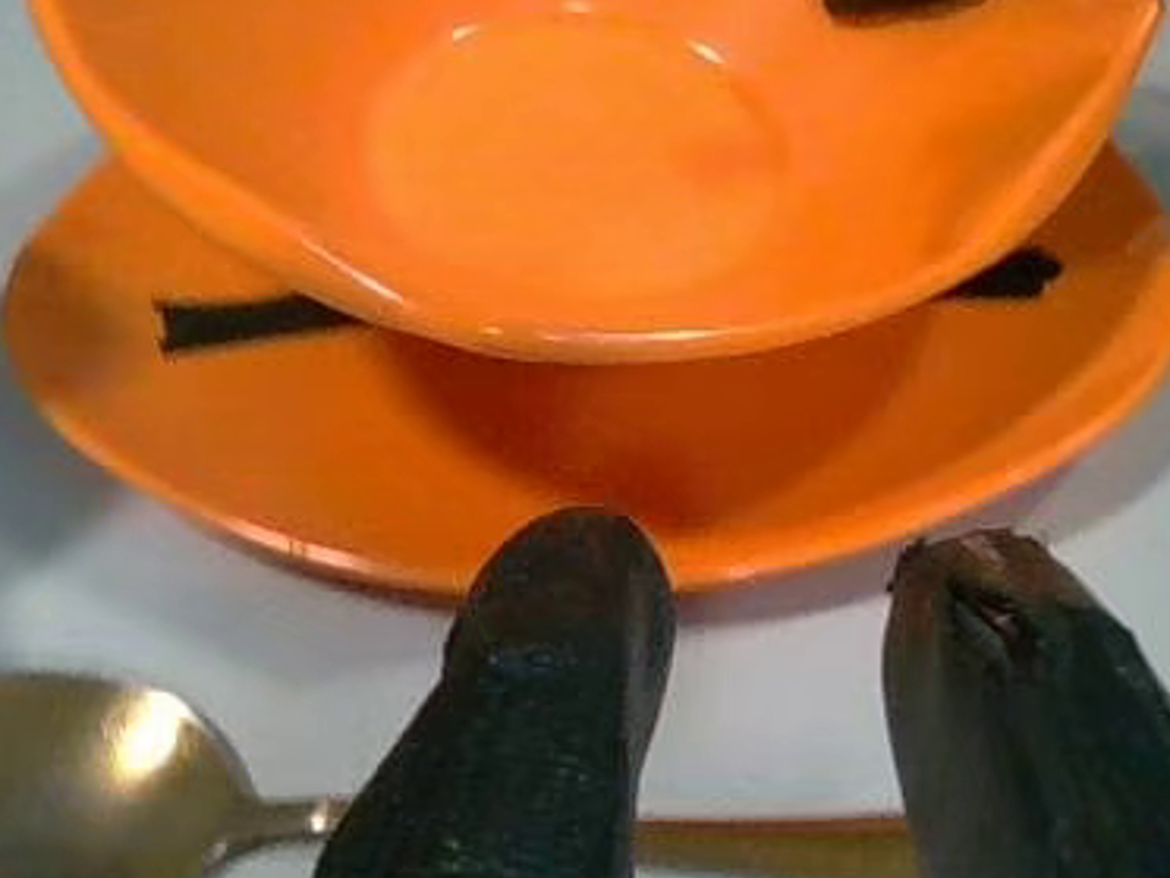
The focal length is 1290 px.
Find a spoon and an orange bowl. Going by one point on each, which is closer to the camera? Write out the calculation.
Spoon: pixel (14, 794), depth ≈ 18.4 cm
Orange bowl: pixel (596, 89), depth ≈ 28.5 cm
Depths: 18.4 < 28.5
Closer: spoon
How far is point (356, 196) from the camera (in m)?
0.260
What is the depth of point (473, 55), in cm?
29.0
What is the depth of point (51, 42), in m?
0.193
